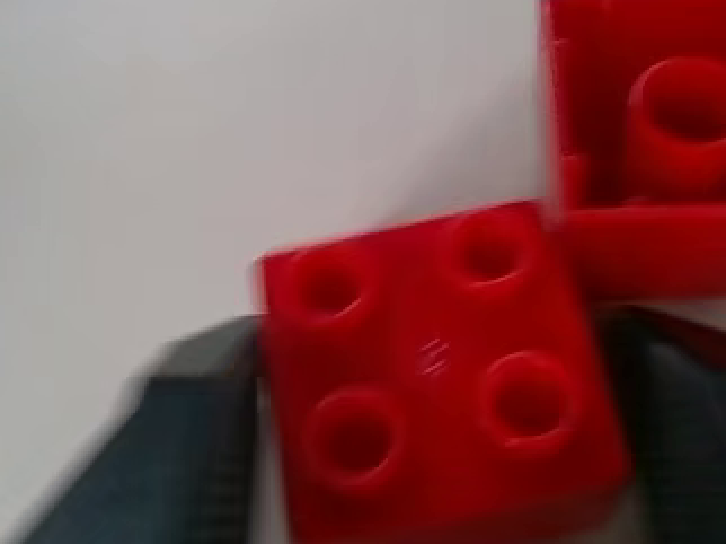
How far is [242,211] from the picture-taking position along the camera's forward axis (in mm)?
115

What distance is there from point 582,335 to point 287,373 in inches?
1.21

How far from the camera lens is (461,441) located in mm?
81

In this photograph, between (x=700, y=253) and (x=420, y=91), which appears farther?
(x=420, y=91)

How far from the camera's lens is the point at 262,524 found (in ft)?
0.319

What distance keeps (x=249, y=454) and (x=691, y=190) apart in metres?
0.055

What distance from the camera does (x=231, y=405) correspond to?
0.085 meters

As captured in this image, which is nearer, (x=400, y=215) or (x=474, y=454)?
(x=474, y=454)

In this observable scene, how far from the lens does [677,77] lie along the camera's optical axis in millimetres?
95

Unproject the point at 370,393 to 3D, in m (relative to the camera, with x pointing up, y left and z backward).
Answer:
(-0.011, -0.001, -0.083)

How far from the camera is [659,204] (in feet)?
0.323

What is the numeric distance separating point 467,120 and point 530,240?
1.14 inches

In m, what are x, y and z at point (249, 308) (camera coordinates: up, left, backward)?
(-0.004, 0.013, -0.107)

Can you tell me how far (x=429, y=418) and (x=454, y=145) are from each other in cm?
4.4

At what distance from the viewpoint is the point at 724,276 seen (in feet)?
0.314

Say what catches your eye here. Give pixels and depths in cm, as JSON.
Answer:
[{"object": "studded red brick", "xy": [438, 380], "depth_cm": 8.5}]

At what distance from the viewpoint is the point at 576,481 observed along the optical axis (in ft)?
0.258
